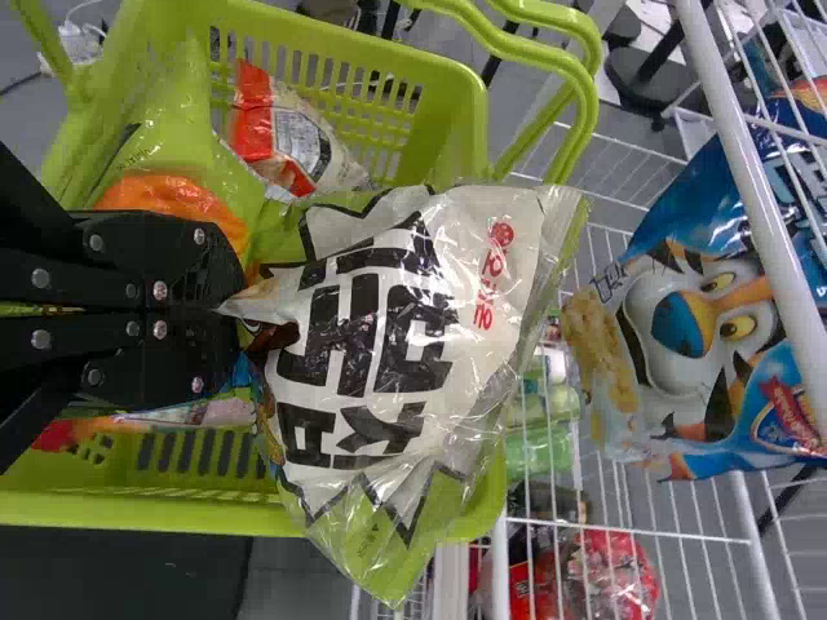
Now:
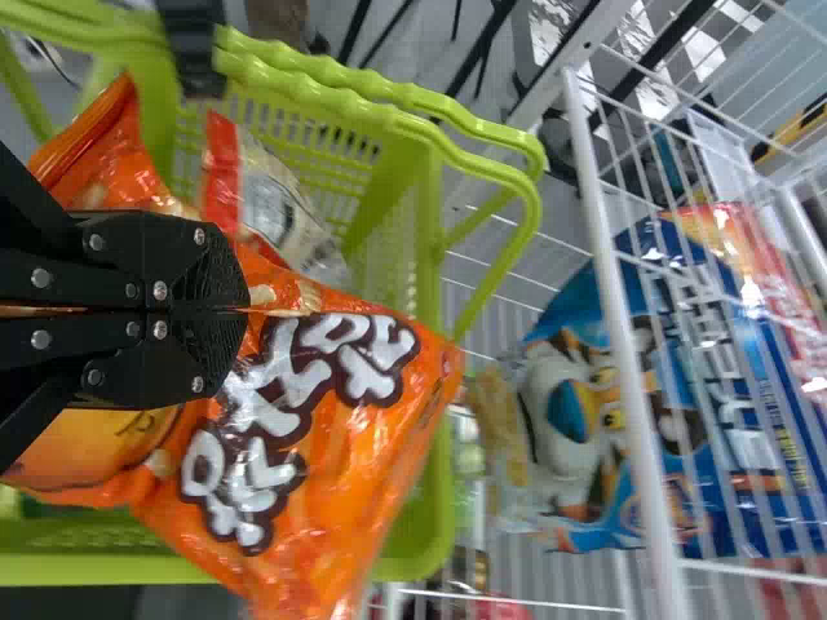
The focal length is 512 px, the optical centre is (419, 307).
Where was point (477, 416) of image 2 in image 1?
[571, 345]
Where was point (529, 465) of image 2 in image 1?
[636, 387]
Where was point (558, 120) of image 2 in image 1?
[627, 49]
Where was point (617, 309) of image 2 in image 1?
[753, 176]
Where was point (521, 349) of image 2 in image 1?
[618, 267]
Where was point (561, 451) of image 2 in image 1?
[673, 368]
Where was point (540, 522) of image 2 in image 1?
[652, 447]
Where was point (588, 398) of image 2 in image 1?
[702, 309]
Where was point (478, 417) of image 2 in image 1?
[573, 346]
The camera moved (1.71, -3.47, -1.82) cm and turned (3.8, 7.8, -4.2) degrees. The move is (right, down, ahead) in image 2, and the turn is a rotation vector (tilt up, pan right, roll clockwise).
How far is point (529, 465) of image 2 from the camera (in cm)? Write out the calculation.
Match in image 1: (636, 387)
Lens distortion: small
Without the rotation = (636, 387) rotated by (-3.8, -7.8, 4.2) degrees = (553, 430)
Parallax in y = 430 − 465 = -35 px
Pixels from centre = 430 − 307 = 123 px
Depth = (focal length × move down − pixels from centre × move ahead) / parallax = (512 × (-3.47) − 123 × (-1.82)) / (-35) = (-1776.64 − (-223.86)) / (-35) = -1552.78 / (-35) = 44.4 cm
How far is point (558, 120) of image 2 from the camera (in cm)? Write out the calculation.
Match in image 1: (627, 49)
Lens distortion: small
Without the rotation = (627, 49) rotated by (-3.8, -7.8, 4.2) degrees = (560, 113)
Parallax in y = 113 − 120 = -7 px, too small to triangulate
Depth by eye ≈ 230.1 cm
